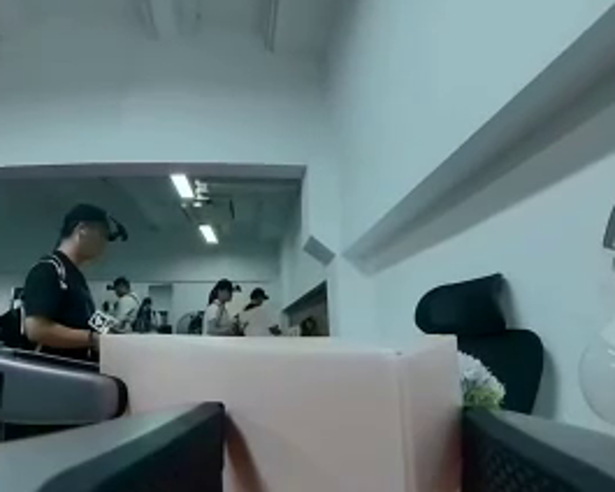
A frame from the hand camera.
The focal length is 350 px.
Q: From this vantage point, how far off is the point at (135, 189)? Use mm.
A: 5031
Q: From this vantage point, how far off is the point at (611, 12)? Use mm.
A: 379
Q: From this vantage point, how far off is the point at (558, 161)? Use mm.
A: 685
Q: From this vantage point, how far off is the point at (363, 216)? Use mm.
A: 1696
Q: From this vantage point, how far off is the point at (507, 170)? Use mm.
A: 869
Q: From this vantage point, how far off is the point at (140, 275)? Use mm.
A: 5305
